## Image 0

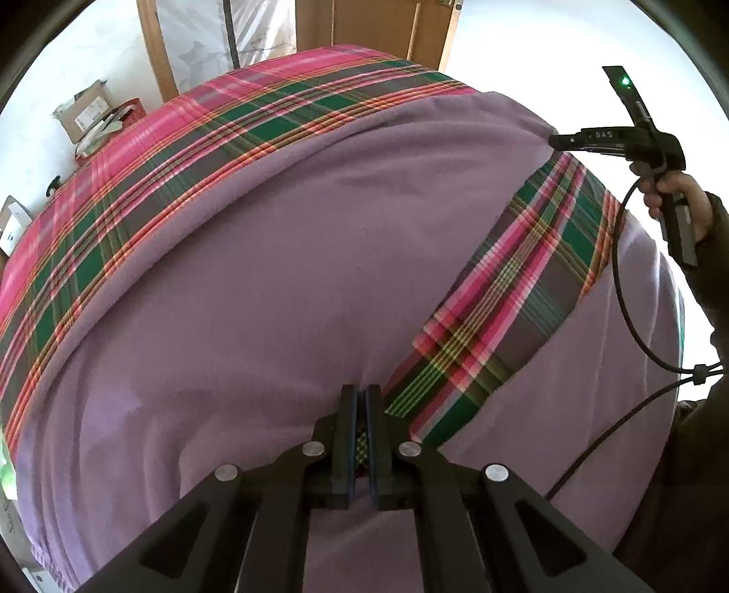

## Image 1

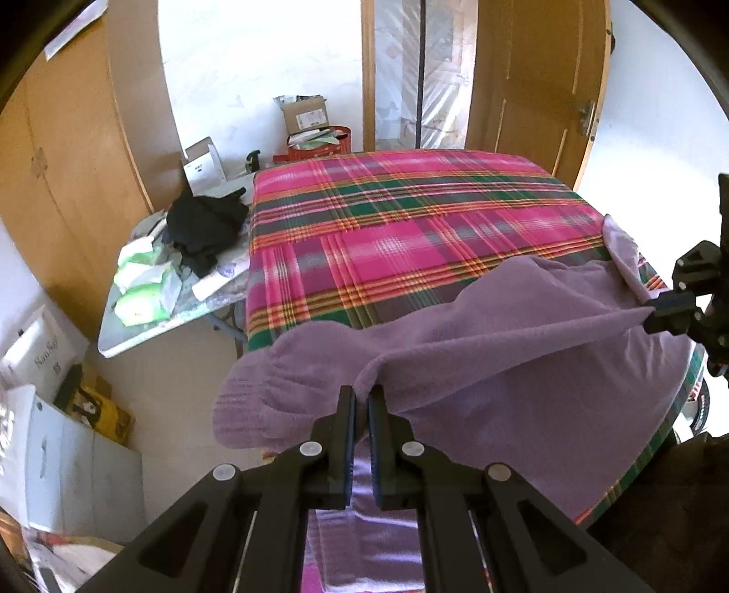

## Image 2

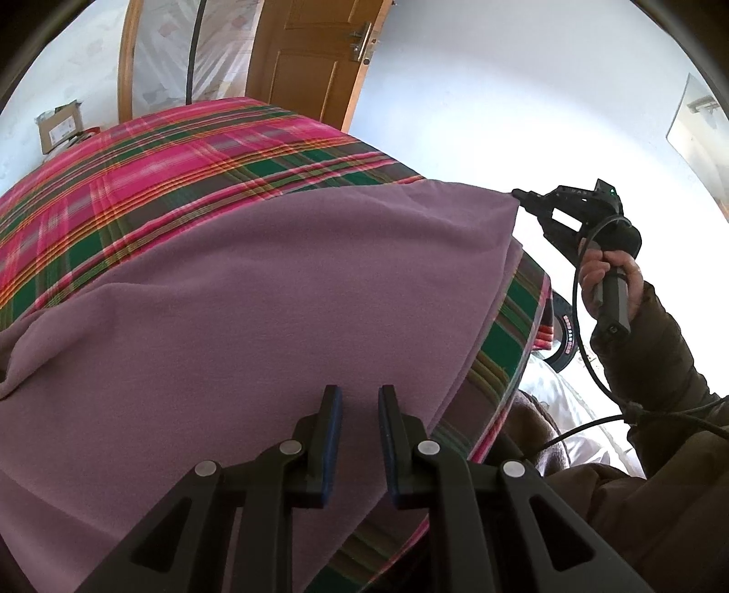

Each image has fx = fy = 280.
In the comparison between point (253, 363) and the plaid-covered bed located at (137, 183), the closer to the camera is point (253, 363).
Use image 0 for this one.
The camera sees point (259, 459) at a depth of 4.2in.
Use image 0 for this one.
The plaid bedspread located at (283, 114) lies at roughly 7.8in from the camera.
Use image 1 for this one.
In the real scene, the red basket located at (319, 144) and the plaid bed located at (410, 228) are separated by 36.2in, point to point.
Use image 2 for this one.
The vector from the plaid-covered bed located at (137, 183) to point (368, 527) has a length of 14.2in.
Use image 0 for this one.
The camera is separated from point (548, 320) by 5.6in.
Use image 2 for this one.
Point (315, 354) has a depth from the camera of 5.4in.
